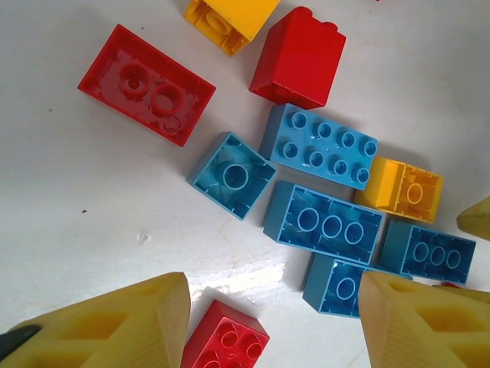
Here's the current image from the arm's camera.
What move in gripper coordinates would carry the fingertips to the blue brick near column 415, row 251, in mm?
right 96 mm, down 73 mm, forward 104 mm
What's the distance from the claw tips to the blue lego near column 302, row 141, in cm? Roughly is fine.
10 cm
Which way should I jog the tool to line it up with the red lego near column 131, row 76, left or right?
left
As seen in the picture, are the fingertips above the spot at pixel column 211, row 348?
yes
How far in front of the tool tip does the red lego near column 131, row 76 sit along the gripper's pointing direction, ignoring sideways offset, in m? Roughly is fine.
0.07 m
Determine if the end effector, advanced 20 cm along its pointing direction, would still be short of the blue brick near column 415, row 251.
no
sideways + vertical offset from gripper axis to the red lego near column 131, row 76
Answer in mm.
left 61 mm, up 46 mm
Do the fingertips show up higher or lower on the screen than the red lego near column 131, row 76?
lower
